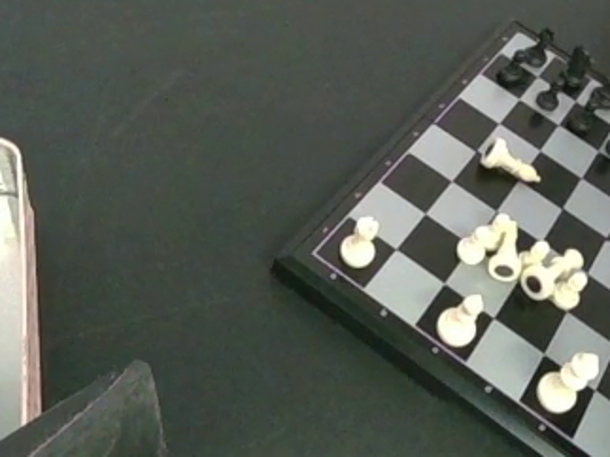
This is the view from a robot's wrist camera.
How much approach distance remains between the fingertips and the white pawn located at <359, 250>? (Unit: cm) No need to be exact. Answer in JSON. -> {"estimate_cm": 25}
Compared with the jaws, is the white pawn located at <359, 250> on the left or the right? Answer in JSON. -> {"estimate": "left"}
